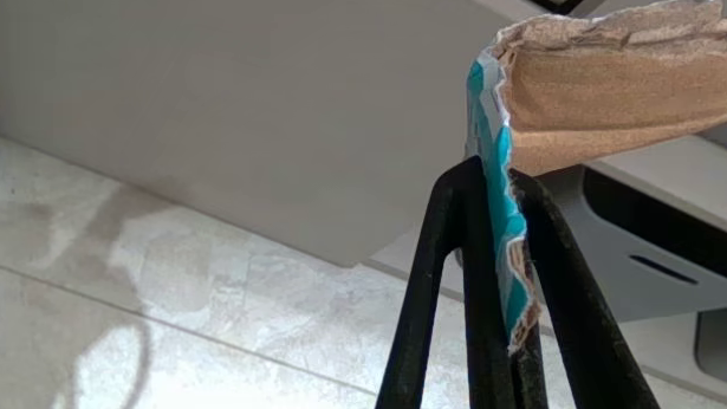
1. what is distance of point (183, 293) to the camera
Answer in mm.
I'd say 881 mm.
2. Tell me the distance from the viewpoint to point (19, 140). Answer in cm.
About 85.6 cm.
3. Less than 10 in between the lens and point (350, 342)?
No.
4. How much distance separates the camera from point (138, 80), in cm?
That's 62.5 cm.
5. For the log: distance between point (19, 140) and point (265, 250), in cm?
My estimate is 28.5 cm.
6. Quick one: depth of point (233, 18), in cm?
It's about 50.4 cm away.
